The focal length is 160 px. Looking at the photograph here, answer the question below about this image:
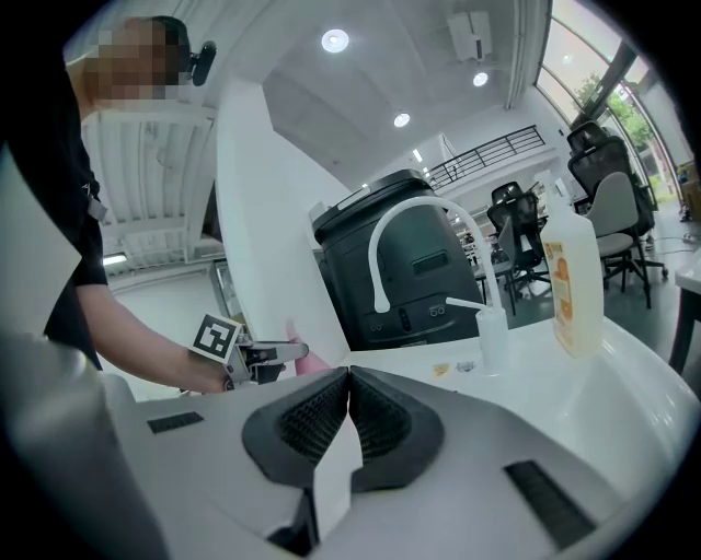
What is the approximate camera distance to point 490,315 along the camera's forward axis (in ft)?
0.796

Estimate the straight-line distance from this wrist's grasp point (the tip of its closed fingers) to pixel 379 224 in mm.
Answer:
251

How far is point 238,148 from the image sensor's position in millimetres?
464

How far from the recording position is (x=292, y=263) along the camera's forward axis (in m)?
0.547

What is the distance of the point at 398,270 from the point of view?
1.827ft

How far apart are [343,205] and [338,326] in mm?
446

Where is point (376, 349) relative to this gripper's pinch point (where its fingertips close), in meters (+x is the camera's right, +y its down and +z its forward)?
(0.107, 0.213, 0.521)

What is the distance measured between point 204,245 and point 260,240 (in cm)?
285.7

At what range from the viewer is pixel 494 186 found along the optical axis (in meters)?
3.440

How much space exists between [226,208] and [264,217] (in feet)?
0.639

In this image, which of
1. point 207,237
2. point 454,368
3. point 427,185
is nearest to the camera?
point 454,368

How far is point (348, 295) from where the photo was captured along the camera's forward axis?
0.662 metres

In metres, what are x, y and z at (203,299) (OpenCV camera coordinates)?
(-2.940, 0.328, 2.641)

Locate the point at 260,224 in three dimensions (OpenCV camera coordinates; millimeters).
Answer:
(-297, -189, 485)

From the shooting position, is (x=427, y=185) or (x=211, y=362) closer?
(x=211, y=362)

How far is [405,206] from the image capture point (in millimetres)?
266

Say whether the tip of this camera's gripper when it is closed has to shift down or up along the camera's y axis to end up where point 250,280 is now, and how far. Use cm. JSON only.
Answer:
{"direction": "up", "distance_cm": 6.0}

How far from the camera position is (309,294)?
562 mm

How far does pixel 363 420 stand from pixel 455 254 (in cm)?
56.5

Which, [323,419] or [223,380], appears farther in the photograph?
[223,380]

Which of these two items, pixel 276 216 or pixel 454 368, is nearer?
pixel 454 368

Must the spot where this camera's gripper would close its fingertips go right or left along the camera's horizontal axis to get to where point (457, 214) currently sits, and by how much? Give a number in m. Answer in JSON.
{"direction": "right", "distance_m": 0.184}

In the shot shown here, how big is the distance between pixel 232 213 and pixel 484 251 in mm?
706

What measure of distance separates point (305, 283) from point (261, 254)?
6.89 inches

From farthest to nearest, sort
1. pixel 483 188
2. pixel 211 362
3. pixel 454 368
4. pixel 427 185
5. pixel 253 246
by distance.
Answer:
pixel 483 188
pixel 427 185
pixel 253 246
pixel 454 368
pixel 211 362

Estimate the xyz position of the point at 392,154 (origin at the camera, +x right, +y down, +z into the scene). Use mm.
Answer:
(1324, -4090, 4434)

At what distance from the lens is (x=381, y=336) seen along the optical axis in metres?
0.612
